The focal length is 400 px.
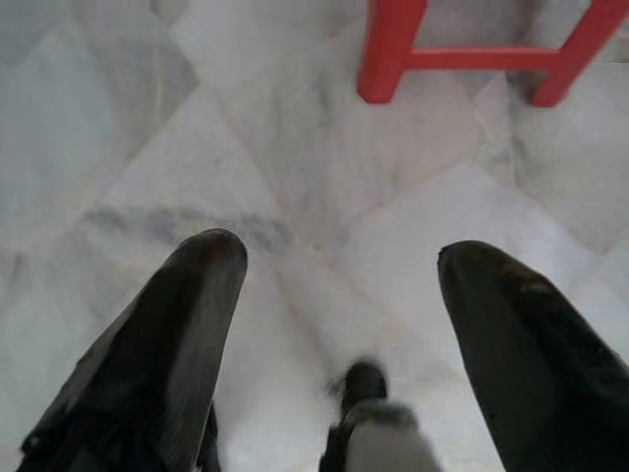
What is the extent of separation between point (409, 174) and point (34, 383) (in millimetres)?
745

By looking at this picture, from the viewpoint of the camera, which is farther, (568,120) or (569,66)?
(568,120)

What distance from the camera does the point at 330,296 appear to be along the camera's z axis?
2.133 ft

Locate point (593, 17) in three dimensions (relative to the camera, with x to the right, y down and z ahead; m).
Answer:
(0.331, -0.251, 0.465)

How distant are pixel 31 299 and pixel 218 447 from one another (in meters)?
0.43

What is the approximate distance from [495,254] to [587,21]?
1.790 feet

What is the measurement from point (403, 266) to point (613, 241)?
0.33m

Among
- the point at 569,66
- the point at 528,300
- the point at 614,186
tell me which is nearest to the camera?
the point at 528,300

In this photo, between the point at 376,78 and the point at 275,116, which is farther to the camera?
the point at 275,116

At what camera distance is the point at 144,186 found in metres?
0.72

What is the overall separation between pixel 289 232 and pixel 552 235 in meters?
0.42

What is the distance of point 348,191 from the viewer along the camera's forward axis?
0.67 meters

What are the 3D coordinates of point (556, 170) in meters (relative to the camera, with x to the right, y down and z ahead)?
(0.399, -0.098, 0.641)

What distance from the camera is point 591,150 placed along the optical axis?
0.64 m

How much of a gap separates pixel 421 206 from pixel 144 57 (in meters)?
0.59

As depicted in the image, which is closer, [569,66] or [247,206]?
[569,66]

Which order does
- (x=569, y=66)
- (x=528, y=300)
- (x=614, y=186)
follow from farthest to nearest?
(x=614, y=186) → (x=569, y=66) → (x=528, y=300)

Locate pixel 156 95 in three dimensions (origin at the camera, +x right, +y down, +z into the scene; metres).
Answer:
(-0.290, -0.252, 0.743)

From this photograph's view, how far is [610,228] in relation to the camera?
621mm

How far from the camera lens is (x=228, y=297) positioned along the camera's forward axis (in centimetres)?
9.3

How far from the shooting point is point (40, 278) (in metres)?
0.72

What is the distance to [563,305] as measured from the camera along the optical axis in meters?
0.07

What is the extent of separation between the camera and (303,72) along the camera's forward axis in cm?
71.2
